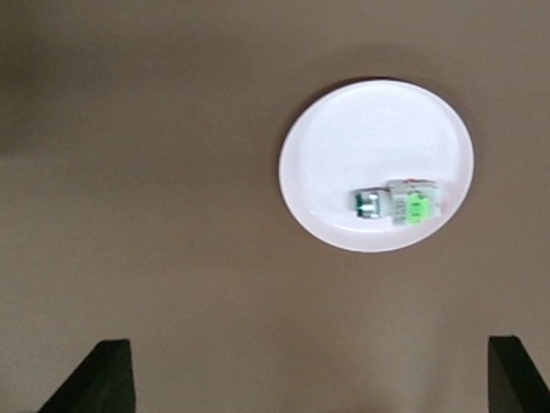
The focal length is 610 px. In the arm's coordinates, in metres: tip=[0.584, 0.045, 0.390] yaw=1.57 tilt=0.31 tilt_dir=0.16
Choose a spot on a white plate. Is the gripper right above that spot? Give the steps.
White plate: at (376, 133)
Where the gripper would land: (309, 13)
Offset right in the picture ≈ 0.058 m
Offset up in the picture ≈ -0.115 m
Picture right, in the arm's axes = (cos(yaw), sin(yaw)) = (cos(1.57), sin(1.57)) = (0.001, 1.000)
Picture up, in the arm's axes = (-sin(yaw), cos(yaw)) = (-1.000, 0.001)
Move = offset right × picture right + offset up × picture up = 0.058 × (0.001, 1.000) + (-0.115) × (-1.000, 0.001) = (0.115, 0.058) m
Goal = tip + move = (0.584, 0.045) + (0.115, 0.058) = (0.699, 0.103) m
Distance to move = √(0.115² + 0.058²) = 0.129 m
Lined up (within 0.02 m)? 0.129 ≥ 0.02, so no
